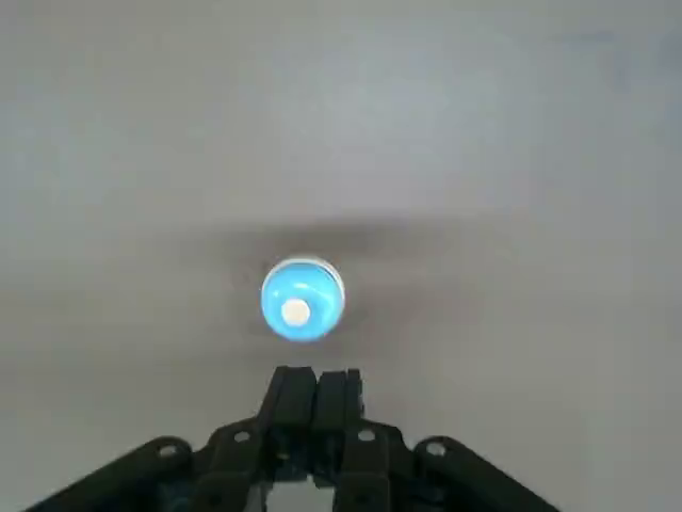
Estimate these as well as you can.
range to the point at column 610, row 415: 33.7 cm.
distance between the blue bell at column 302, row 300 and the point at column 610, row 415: 27.3 cm.
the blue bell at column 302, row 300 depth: 28.6 cm.
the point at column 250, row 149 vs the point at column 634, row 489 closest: The point at column 250, row 149.
